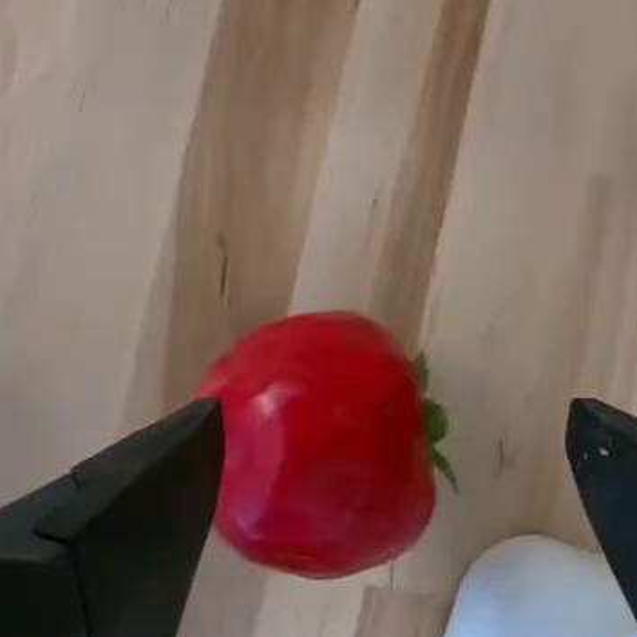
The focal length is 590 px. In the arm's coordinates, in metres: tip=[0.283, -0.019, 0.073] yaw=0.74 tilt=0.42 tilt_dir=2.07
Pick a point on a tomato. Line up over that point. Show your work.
Tomato: pixel (315, 384)
Spot straight below the gripper: (383, 417)
Error right in the image ≈ -0.016 m
Error up in the image ≈ 0.008 m
Image right, in the arm's axes = (cos(yaw), sin(yaw)) = (cos(0.74), sin(0.74)) = (0.738, 0.674)
Image up, in the arm's axes = (-sin(yaw), cos(yaw)) = (-0.674, 0.738)
Move = error right × image right + error up × image up = -0.016 × (0.738, 0.674) + 0.008 × (-0.674, 0.738) = (-0.017, -0.005) m
Goal = tip + move = (0.283, -0.019) + (-0.017, -0.005) = (0.266, -0.024) m
Length of the move = √((-0.017)² + (-0.005)²) = 0.018 m
Lined up to begin with (within 0.02 m)? 0.018 < 0.02, so yes
